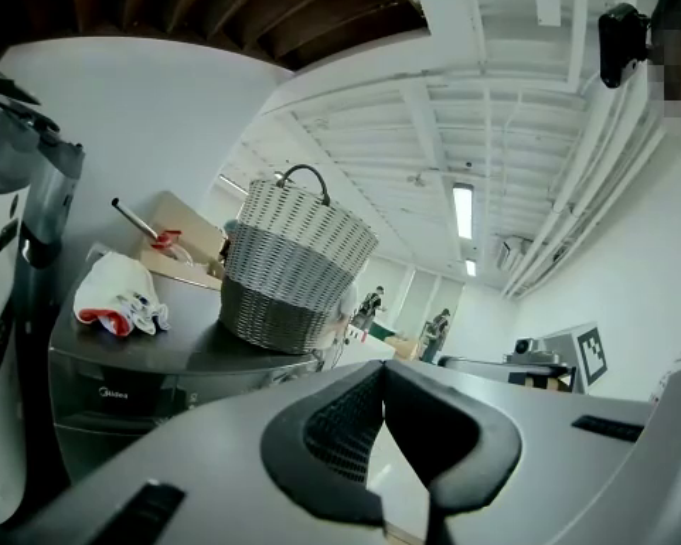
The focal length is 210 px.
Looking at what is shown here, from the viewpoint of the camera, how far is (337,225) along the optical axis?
52.6 cm

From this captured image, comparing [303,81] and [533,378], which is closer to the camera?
[533,378]

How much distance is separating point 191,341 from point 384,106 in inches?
82.76

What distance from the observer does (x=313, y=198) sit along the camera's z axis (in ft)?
1.631

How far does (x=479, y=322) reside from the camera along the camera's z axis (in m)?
4.039

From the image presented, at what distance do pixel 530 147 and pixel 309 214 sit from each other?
1.828 m

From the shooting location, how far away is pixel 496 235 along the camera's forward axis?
8.504 ft

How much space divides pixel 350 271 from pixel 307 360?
27.8cm

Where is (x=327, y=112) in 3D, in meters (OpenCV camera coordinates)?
(-0.192, -1.706, 1.959)

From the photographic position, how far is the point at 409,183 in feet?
8.241

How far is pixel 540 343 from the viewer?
17.5 centimetres

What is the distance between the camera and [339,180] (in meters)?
3.181

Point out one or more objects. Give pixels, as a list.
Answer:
- machine [121,378]

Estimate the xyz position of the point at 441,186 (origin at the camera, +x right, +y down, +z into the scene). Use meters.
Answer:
(1.033, -0.907, 1.954)

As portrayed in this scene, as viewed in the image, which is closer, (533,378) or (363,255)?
(533,378)

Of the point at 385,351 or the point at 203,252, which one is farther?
the point at 385,351

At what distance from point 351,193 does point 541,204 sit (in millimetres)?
2765

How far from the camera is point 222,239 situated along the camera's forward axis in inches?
64.29
